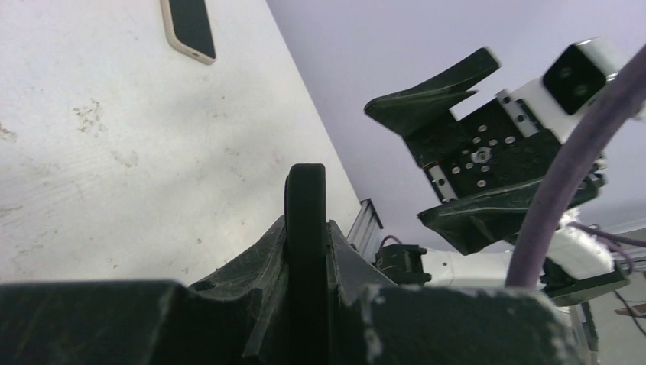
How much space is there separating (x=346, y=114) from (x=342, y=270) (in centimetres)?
73.8

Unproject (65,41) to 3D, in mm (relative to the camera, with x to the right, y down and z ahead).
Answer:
(-235, -129, 299)

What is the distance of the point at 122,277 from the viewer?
278mm

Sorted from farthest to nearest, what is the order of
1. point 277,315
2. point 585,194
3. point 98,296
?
1. point 585,194
2. point 277,315
3. point 98,296

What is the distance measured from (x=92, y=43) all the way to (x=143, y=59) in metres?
0.056

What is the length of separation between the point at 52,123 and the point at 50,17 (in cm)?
10.5

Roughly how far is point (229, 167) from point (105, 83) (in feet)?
0.552

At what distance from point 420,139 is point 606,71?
0.447 feet

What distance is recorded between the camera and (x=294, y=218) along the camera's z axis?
10.5 cm

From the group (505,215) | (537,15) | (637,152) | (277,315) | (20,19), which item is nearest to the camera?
(277,315)

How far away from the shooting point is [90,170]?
28.2cm

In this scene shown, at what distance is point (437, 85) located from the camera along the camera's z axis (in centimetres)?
27.0

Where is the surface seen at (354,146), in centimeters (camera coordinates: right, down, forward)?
(7.8, -8.9, 82.1)

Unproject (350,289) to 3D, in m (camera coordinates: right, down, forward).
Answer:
(0.006, 0.024, 0.072)

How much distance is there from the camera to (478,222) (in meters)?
0.245

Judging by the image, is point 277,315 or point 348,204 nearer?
point 277,315

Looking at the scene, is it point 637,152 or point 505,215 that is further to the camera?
point 637,152

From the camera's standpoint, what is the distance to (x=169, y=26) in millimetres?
414

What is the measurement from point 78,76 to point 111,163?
0.085m

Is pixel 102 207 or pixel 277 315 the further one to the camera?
pixel 102 207

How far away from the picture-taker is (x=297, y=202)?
0.348 feet

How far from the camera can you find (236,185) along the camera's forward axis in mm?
443

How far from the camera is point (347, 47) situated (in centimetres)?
74.5
